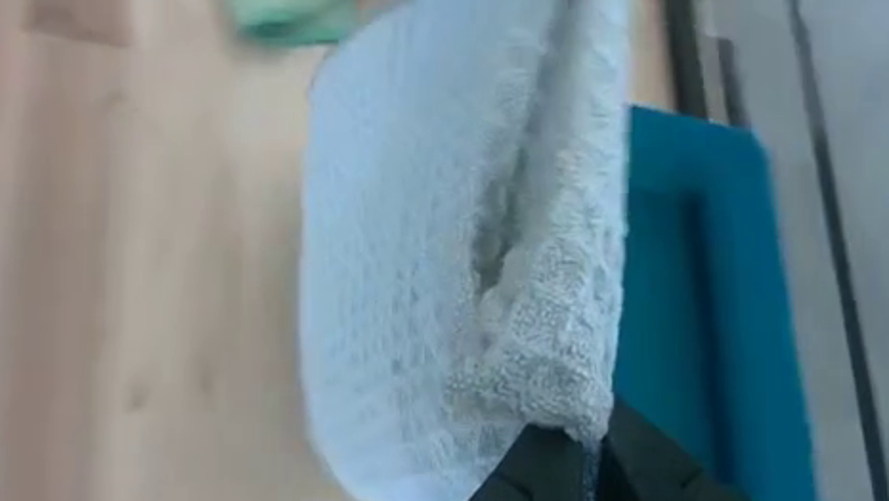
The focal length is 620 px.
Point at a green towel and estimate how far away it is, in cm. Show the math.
Position in the image: (291, 2)
Edge pixels: (228, 4), (356, 4)
Size in pixels = 356 - 228 = 128 px
Actual size: about 6.5 cm
Distance from the camera = focal length * actual size / size in pixels = 620 * 6.5 / 128 = 31.5 cm
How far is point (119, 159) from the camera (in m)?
0.265
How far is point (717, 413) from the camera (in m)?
0.375
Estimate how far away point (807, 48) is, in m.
1.973
